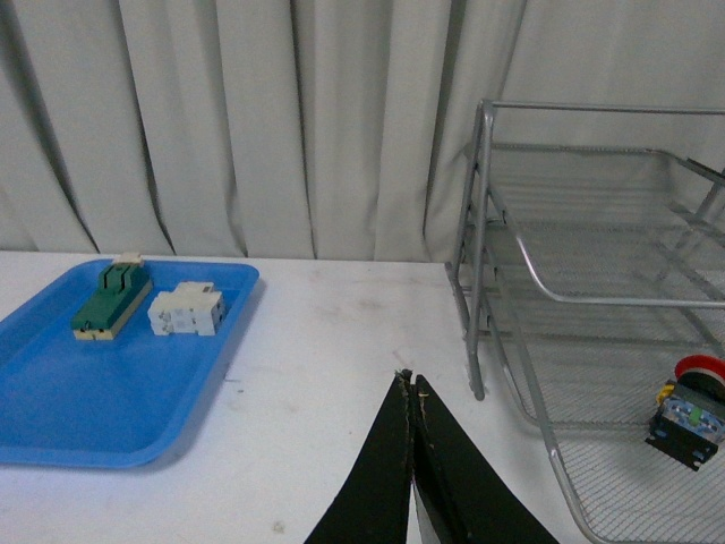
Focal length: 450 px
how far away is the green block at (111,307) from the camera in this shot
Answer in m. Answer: 0.529 m
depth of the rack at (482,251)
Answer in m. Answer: 0.444 m
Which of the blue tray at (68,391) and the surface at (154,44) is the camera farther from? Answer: the surface at (154,44)
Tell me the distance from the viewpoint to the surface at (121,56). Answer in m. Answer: 0.559 m
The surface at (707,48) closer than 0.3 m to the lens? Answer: no
